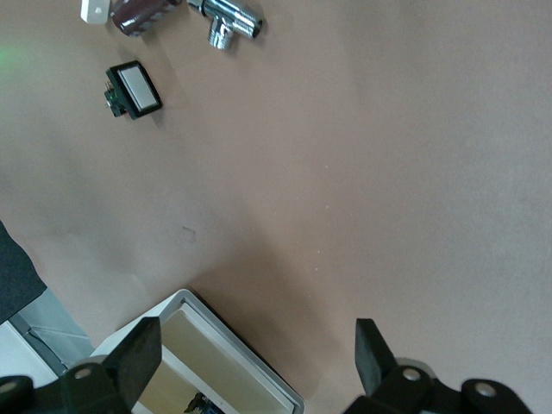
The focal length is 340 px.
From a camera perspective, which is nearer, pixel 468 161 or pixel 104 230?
pixel 468 161

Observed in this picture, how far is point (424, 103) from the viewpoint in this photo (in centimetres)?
24.6

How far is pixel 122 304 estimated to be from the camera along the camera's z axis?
632mm

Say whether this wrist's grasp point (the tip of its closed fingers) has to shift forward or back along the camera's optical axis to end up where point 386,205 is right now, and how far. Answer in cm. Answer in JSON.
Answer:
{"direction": "forward", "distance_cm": 13.8}

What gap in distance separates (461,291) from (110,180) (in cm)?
43.9

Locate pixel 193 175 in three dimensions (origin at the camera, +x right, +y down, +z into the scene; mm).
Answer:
(-97, -40, 382)

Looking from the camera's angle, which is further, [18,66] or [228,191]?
[18,66]

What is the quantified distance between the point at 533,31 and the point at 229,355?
508 millimetres

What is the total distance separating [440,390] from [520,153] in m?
0.20

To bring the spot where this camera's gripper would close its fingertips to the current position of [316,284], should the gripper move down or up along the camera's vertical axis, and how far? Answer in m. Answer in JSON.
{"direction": "down", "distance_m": 0.024}

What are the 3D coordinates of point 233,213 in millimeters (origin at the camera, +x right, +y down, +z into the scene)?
(-52, 3, 387)

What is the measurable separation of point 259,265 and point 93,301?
460 mm

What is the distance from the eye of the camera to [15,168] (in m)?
0.54

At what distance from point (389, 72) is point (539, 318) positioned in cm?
25.6

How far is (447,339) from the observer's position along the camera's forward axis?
353mm

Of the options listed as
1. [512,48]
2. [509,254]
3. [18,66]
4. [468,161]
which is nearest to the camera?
[512,48]

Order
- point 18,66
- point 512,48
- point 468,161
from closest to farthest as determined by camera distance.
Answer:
point 512,48, point 468,161, point 18,66

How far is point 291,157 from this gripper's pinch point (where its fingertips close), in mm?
191

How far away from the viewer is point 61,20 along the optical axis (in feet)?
1.13

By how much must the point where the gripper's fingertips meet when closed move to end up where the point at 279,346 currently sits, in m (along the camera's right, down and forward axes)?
(0.011, 0.137, 0.325)

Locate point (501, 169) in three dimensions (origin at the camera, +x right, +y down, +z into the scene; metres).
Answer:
(0.166, -0.031, 0.248)

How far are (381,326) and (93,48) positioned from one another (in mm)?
436

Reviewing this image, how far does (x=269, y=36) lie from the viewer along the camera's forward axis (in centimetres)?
26.8

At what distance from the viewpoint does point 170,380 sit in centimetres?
46.1

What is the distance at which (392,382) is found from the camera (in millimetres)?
103

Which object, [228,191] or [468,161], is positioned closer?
[468,161]

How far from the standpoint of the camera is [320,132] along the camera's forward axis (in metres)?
0.29
